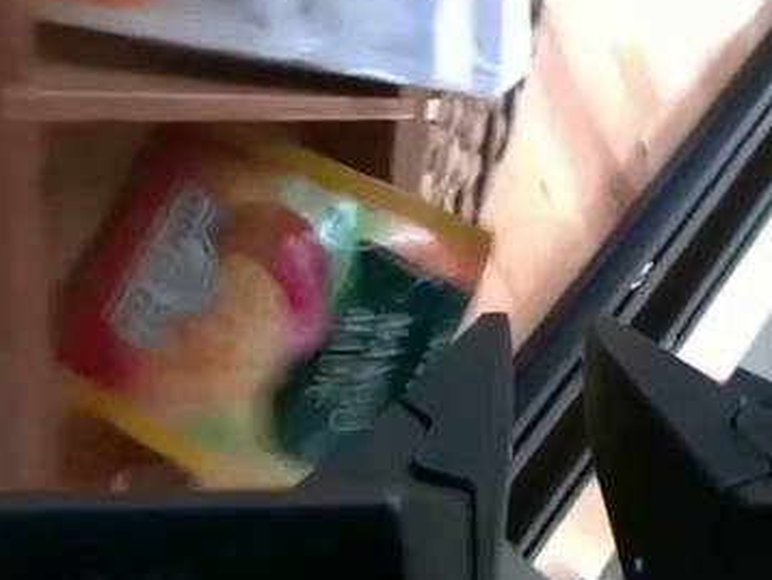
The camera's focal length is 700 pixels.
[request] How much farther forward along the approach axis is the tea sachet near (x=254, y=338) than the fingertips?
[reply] Around 0.8 inches.
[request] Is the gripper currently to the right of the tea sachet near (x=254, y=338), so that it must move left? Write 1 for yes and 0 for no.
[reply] 1
